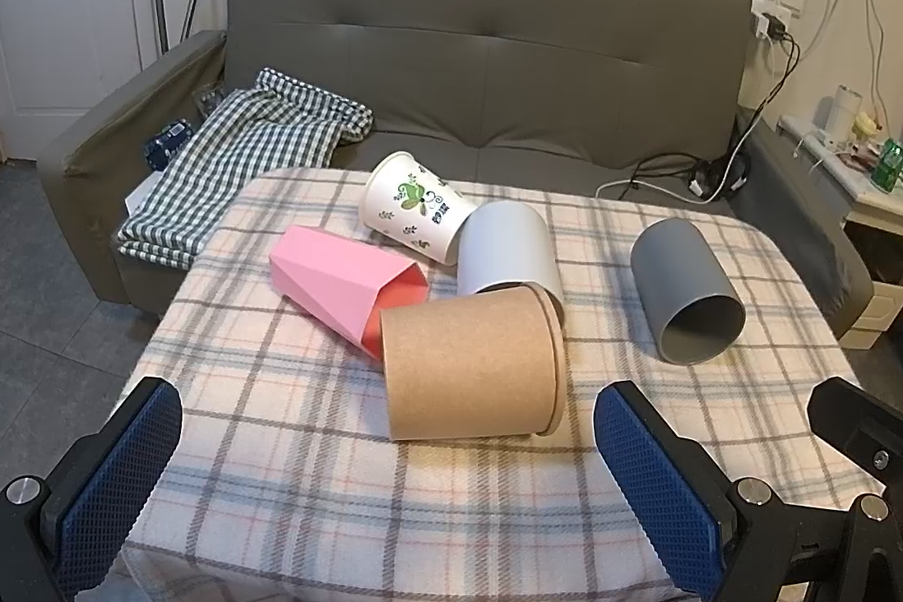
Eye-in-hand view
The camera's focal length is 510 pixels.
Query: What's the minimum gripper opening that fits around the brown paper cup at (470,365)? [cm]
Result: 8.7 cm
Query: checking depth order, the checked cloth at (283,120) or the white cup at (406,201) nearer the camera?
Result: the white cup
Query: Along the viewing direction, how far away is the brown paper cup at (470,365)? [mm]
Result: 235 mm
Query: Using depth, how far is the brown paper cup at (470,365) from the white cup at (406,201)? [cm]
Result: 17.4 cm
